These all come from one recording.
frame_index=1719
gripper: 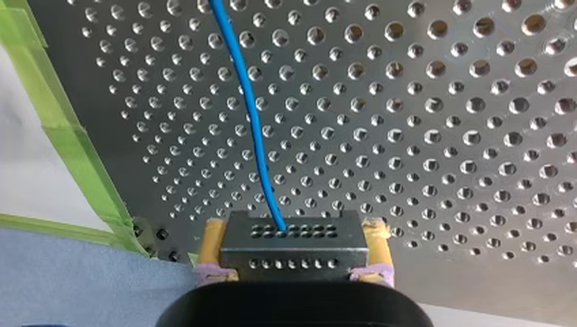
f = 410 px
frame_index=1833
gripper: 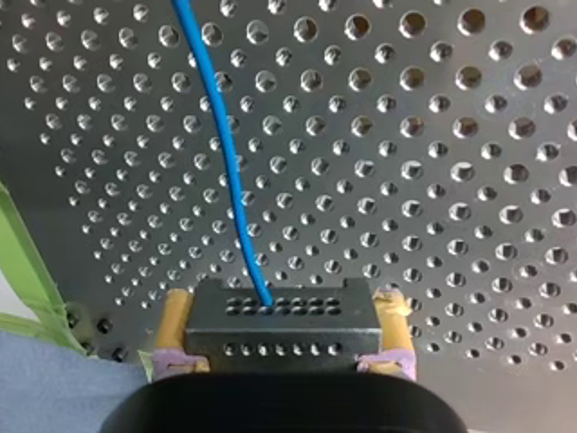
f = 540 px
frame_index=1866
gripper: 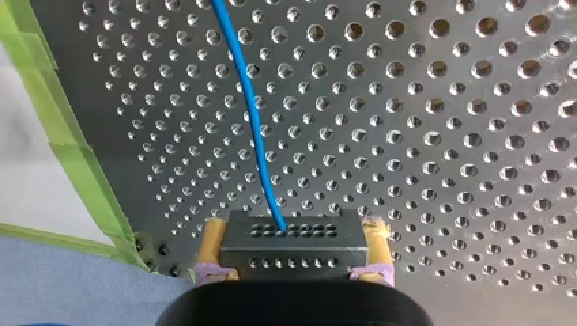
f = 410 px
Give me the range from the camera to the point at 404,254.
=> 287 millimeters
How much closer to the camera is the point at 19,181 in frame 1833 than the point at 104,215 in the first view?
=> 81 millimeters
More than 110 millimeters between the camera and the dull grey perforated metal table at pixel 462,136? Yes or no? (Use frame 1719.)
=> yes
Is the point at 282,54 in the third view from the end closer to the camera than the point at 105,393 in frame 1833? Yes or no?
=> yes
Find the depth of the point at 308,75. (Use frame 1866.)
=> 226 millimeters
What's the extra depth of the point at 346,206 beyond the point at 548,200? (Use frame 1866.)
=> 49 millimeters
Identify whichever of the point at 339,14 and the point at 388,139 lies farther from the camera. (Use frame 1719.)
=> the point at 388,139
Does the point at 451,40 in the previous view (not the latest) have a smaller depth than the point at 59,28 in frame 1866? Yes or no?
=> yes
